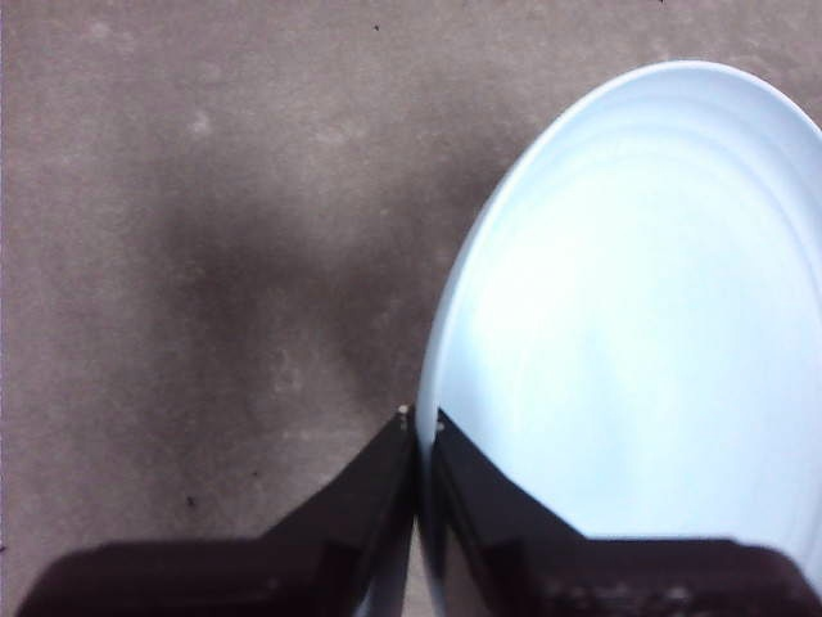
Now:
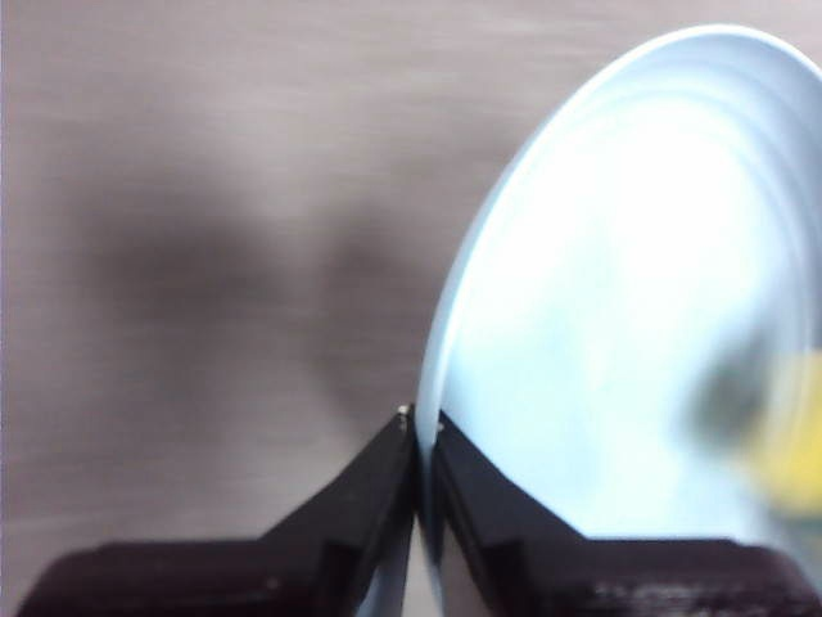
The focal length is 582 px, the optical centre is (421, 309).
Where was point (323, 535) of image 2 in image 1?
on the gripper
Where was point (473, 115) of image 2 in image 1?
hidden
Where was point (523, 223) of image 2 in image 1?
[746, 225]
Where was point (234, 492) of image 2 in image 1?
hidden
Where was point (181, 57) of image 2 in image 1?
[415, 97]
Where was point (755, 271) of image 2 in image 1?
out of view
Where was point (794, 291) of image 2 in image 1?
out of view
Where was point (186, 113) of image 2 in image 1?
[420, 141]
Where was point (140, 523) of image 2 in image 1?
hidden
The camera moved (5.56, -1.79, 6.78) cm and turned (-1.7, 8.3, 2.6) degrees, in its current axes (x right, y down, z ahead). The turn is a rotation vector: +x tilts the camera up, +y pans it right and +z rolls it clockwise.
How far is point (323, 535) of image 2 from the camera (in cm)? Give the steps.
In image 1: it moves with the camera, so can't triangulate
Depth by eye ≈ 7.9 cm
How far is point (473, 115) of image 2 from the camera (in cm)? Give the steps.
In image 1: hidden, so can't triangulate
Depth by eye ≈ 34.0 cm
